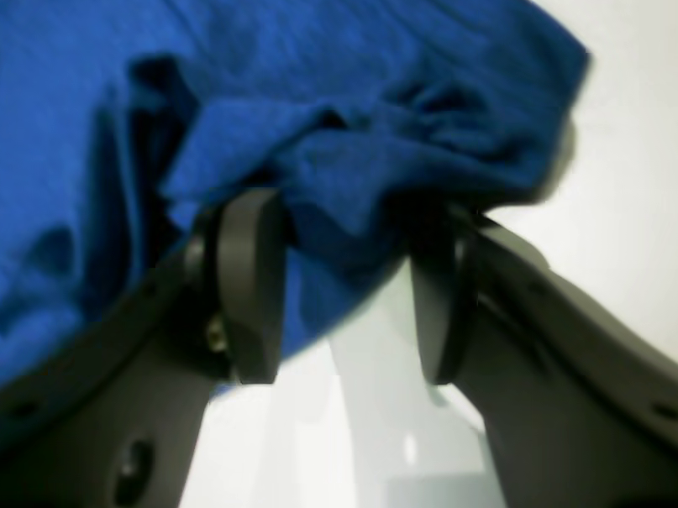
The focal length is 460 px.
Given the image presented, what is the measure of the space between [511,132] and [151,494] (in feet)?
0.339

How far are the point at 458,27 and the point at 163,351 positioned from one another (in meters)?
0.106

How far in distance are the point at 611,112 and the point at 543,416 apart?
8.1 cm

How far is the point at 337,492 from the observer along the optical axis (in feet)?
0.483

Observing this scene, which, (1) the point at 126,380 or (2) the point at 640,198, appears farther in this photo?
(2) the point at 640,198

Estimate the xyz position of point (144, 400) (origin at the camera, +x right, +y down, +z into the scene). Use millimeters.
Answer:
(-29, 22, 71)

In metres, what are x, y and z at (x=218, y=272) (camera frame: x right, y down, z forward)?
(-0.023, 0.003, 0.089)

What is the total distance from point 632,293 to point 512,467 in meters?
0.054

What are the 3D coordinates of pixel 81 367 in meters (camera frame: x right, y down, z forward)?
(-0.035, 0.016, 0.066)

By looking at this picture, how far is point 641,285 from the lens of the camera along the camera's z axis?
4.05 inches

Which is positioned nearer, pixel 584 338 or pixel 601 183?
pixel 584 338

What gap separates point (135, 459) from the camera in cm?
7.0

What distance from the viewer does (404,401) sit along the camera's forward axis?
0.452 ft

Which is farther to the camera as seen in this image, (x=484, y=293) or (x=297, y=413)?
(x=297, y=413)

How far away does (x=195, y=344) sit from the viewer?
8.8cm

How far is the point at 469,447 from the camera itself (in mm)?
125

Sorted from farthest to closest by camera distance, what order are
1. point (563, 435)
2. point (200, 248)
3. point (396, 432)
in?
point (396, 432) → point (200, 248) → point (563, 435)

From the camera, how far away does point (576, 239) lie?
111 millimetres

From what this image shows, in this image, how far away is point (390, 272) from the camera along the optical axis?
133 millimetres

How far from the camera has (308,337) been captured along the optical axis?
0.503 ft

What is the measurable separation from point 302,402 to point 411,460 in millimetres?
42

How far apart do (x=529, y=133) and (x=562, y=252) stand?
0.031 m

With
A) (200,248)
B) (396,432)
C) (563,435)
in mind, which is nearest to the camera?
(563,435)
